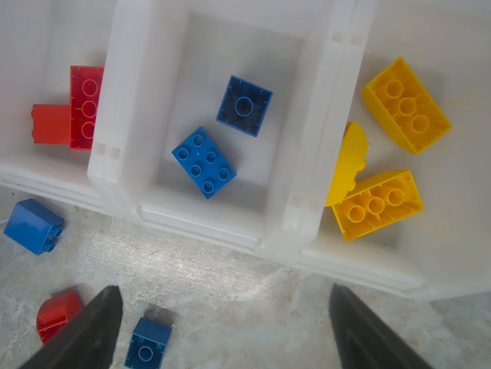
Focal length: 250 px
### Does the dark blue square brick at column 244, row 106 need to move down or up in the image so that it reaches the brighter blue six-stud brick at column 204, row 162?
down

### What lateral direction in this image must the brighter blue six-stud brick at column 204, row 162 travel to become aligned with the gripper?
right

